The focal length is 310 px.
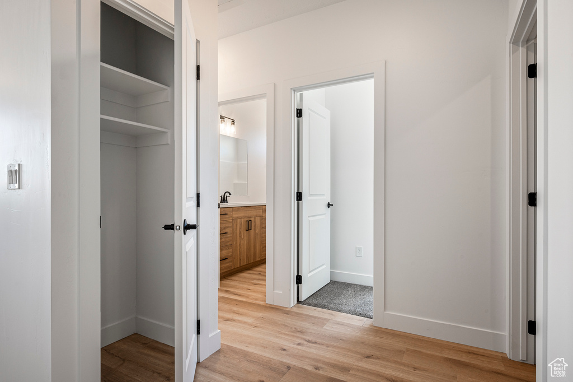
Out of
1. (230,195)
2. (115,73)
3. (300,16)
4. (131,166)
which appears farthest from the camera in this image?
(230,195)

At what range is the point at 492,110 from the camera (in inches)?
83.6

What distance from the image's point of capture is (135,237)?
237 cm

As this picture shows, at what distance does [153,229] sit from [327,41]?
213cm

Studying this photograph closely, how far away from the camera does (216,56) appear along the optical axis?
2121 mm

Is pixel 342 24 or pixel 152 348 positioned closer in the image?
pixel 152 348

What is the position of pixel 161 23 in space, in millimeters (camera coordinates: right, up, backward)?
(-717, 962, -1793)

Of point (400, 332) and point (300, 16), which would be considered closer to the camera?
point (400, 332)

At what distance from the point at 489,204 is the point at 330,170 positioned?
191 centimetres

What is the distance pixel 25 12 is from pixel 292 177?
207cm

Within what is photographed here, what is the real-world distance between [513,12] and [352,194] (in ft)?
7.46

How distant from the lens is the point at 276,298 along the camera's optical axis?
9.70 ft

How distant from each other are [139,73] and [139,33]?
30cm

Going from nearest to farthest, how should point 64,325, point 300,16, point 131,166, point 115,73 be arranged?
point 64,325, point 115,73, point 131,166, point 300,16

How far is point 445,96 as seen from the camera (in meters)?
2.26

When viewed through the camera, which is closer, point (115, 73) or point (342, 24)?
point (115, 73)

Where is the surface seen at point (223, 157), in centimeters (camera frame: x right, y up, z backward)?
(-92, 50, -456)

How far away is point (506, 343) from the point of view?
6.70 feet

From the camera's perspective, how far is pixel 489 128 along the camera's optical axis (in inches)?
83.9

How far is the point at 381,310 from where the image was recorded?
2467 millimetres

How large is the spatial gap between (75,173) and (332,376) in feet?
5.50

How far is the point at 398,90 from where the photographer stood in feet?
7.96

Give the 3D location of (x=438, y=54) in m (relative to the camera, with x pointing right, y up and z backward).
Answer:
(1.12, 1.00, -2.29)
